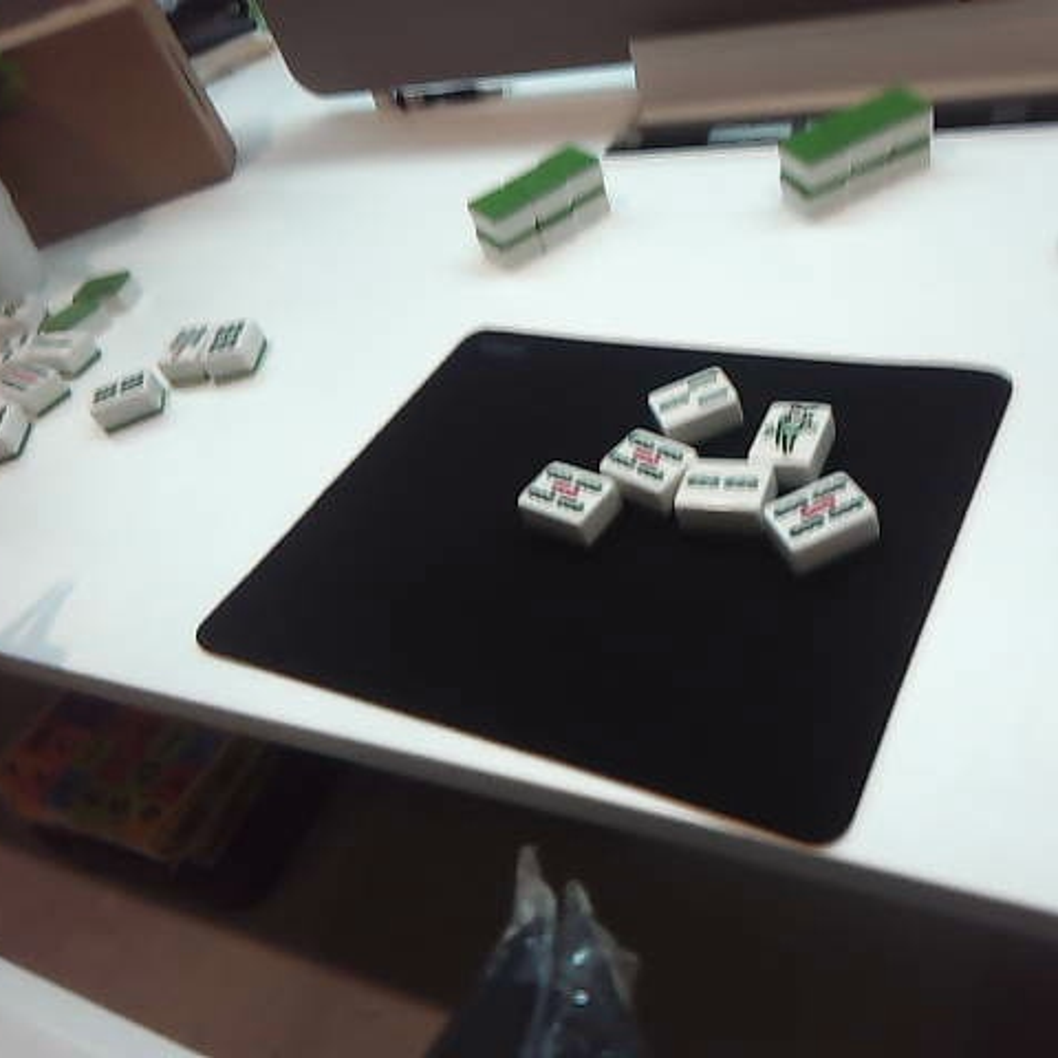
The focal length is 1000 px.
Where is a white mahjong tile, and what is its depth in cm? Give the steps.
Position in the image: (825, 519)
Edge pixels: (777, 543), (868, 500)
Span in pixels = sqrt((868 - 777)^2 + (543 - 500)^2) = 101 px
Actual span: about 4.7 cm
Depth = focal length * actual span / span in pixels = 1000 * 4.7 / 101 = 46.5 cm
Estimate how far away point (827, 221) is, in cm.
69.0
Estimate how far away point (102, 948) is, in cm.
137.7
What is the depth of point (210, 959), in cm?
132.2
